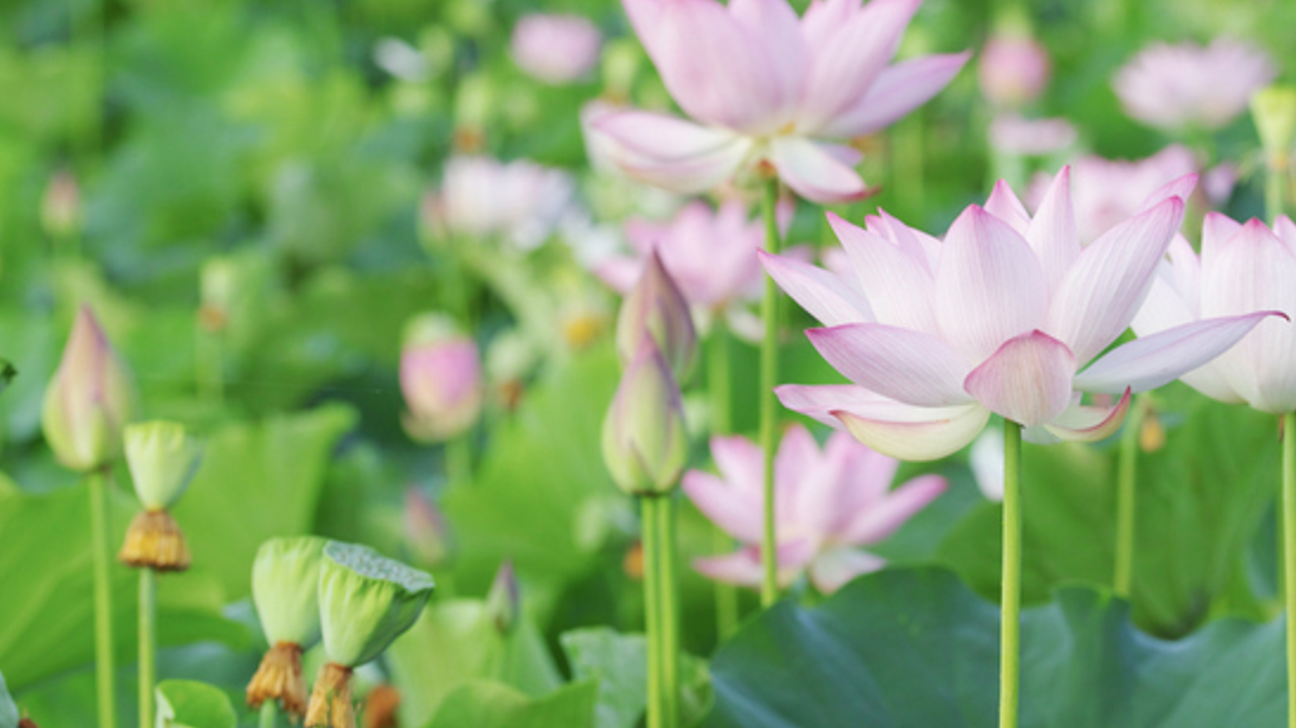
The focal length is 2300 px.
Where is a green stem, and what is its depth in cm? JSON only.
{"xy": [768, 390], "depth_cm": 118.1}
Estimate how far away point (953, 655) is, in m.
1.267
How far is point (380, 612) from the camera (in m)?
0.997
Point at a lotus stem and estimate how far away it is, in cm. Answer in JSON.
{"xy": [1292, 598], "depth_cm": 102.8}
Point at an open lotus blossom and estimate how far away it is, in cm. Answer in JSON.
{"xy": [991, 326], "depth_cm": 94.7}
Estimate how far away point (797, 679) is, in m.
1.261
